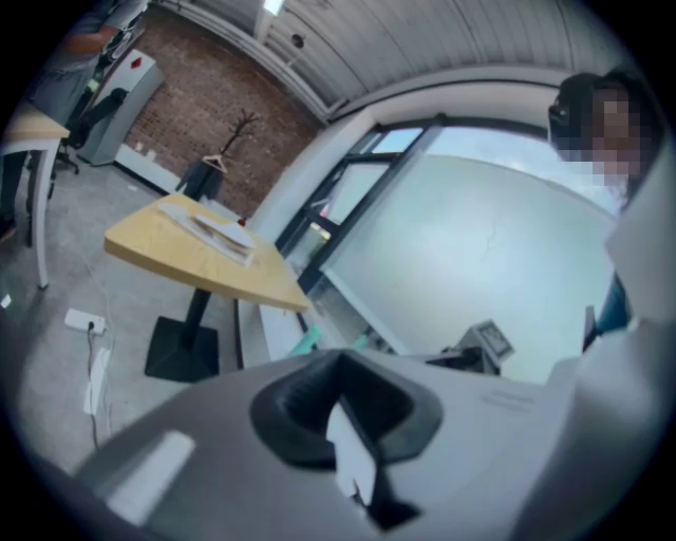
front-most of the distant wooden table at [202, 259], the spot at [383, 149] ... The distant wooden table at [202, 259]
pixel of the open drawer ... No open drawer in view
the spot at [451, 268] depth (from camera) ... 703 millimeters
